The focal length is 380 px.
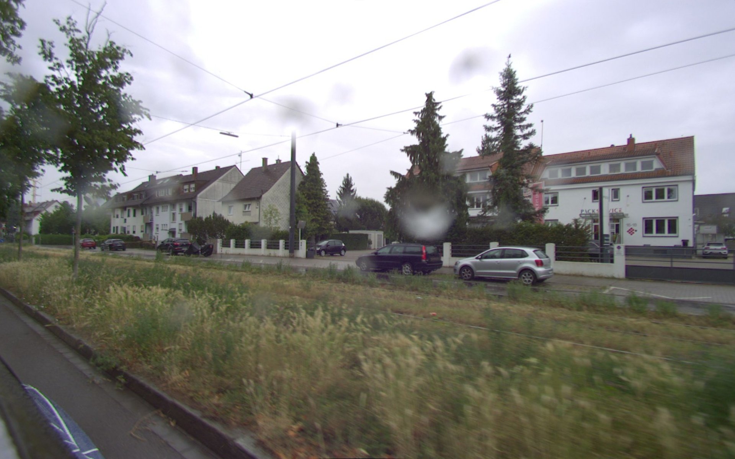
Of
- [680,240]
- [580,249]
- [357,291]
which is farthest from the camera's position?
[680,240]

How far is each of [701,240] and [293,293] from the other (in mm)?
47617

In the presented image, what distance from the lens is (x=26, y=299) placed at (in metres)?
8.43

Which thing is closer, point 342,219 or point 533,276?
point 533,276

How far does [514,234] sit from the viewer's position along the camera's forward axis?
66.0 ft

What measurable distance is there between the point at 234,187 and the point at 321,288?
1862 inches

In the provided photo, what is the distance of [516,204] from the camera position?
21959 mm

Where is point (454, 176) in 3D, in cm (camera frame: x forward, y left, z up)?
(2264, -549, 298)

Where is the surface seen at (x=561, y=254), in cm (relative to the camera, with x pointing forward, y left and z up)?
(1854, -971, -124)

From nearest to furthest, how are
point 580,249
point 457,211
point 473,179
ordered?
point 580,249, point 457,211, point 473,179

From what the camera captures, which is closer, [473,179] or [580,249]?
[580,249]

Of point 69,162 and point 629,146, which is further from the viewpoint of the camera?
point 629,146

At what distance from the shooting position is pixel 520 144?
69.0 ft

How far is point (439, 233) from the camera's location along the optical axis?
22634 millimetres

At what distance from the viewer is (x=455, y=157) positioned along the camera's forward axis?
23.5 metres

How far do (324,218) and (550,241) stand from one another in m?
29.2

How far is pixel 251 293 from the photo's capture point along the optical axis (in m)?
11.5

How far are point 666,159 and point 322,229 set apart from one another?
117 ft

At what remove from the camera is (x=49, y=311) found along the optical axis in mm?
7068

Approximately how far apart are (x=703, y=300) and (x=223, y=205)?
4550 centimetres

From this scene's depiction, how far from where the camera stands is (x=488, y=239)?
68.4ft

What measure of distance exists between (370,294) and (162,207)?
5653 cm

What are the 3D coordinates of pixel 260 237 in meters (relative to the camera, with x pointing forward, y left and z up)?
(34.93, 9.24, -0.80)
